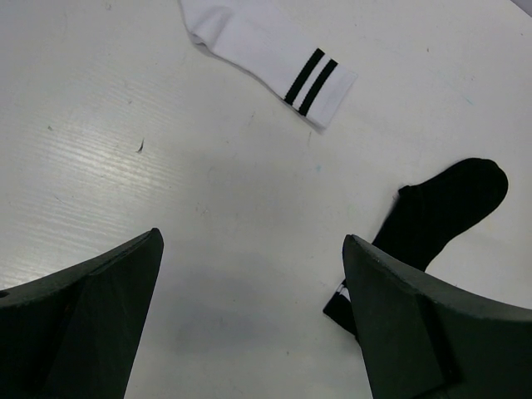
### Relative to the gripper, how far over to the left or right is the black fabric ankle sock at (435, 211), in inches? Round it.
The side-to-side move that centers the gripper on the black fabric ankle sock at (435, 211) is 8 in right.

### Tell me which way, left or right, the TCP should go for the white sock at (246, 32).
With the gripper as reference, the white sock at (246, 32) sits to the left.

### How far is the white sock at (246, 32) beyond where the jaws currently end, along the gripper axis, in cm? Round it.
Projected onto the approach axis, the distance from the fingertips to the white sock at (246, 32) comes to 24 cm.

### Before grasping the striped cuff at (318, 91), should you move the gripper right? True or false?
True

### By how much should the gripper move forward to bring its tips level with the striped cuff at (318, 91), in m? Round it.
Ignoring sideways offset, the striped cuff at (318, 91) is ahead of the fingertips along the tool axis by 0.22 m.

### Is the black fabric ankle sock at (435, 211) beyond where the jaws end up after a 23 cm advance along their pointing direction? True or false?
False

